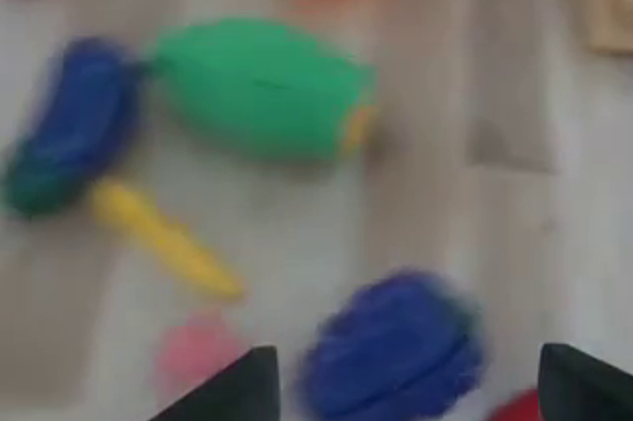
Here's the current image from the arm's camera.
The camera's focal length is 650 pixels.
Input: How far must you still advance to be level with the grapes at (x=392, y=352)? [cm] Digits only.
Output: 7.5
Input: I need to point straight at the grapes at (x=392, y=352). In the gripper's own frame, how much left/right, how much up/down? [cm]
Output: 0.2 to the right, 3.8 down
